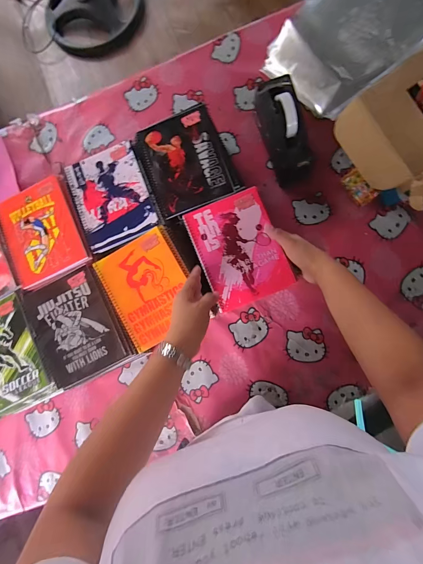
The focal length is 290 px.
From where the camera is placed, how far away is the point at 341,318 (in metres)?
0.447

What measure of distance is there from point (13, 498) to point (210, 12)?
5.322 ft

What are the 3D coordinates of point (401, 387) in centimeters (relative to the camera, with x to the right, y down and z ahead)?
(24.0, 13.4, 36.3)

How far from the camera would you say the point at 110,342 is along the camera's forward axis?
54.9cm

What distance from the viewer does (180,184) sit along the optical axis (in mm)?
573

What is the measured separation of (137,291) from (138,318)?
53mm

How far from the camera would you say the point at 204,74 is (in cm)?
71.4

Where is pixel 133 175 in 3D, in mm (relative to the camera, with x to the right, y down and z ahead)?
(-160, -218, 587)

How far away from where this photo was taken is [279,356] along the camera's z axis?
0.620 meters

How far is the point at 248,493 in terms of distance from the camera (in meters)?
0.227

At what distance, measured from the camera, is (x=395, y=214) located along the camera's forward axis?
626 mm

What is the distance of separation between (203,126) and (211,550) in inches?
24.71

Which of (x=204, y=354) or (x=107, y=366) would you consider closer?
(x=107, y=366)

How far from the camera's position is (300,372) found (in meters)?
0.612

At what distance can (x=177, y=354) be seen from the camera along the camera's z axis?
386 millimetres

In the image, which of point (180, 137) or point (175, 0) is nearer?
point (180, 137)

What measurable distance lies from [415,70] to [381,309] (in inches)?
19.61

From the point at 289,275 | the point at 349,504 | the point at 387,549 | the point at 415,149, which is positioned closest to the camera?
the point at 387,549

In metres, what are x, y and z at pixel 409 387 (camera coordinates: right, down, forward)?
(0.245, 0.130, 0.355)

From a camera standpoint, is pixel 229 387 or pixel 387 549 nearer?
pixel 387 549

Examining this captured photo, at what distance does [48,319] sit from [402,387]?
0.598 meters

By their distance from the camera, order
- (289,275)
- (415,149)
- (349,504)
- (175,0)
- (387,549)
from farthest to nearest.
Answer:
(175,0) > (415,149) > (289,275) > (349,504) > (387,549)

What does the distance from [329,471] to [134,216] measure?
51.5 cm
